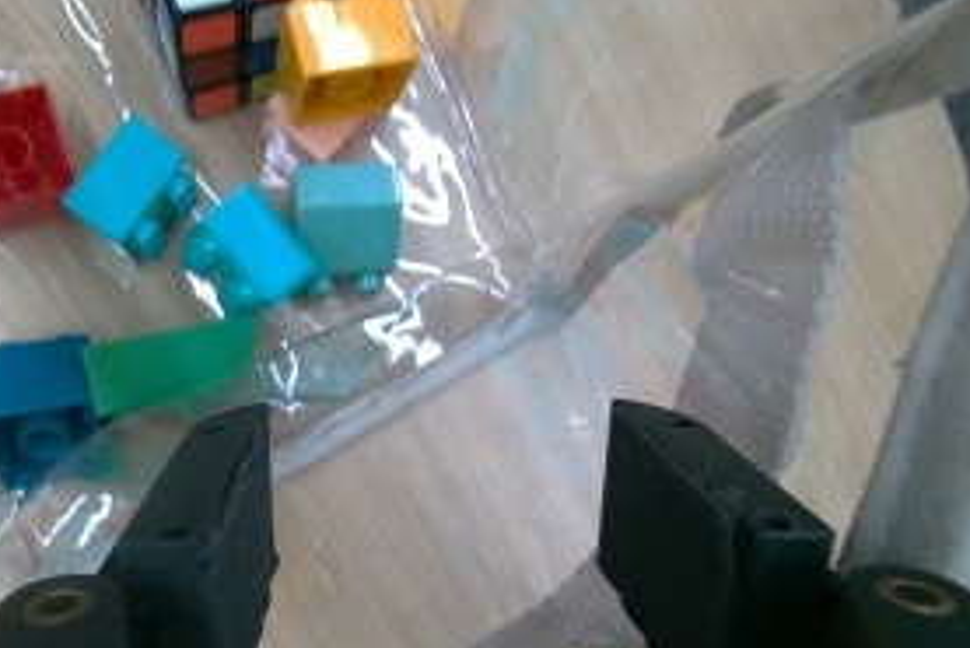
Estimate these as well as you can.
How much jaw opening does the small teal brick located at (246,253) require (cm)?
3.1
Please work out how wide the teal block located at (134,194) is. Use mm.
28
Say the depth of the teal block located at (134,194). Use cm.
21.0
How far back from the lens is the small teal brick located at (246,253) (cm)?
21.7
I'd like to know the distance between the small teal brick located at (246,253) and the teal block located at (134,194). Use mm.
34
